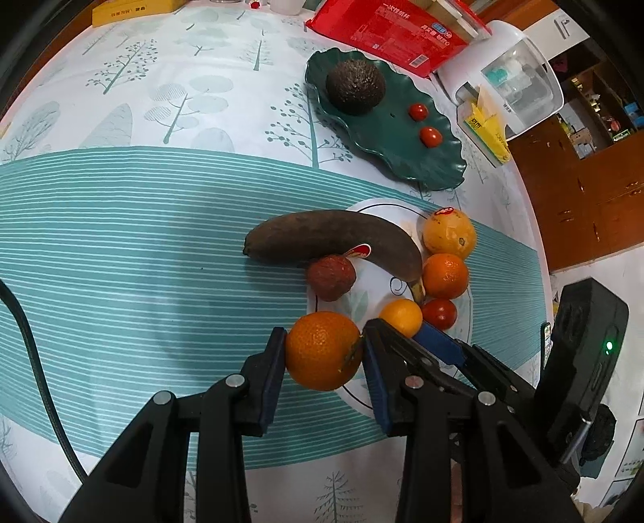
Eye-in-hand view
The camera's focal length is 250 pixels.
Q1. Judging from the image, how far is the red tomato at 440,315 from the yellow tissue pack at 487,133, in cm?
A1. About 42.4 cm

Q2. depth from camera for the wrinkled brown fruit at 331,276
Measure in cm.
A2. About 14.8 cm

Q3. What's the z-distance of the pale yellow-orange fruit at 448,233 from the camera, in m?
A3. About 0.193 m

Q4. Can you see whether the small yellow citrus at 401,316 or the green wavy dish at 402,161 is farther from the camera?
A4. The green wavy dish

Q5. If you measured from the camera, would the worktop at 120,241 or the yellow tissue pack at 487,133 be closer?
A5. The worktop

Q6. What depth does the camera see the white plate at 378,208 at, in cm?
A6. About 21.5 cm

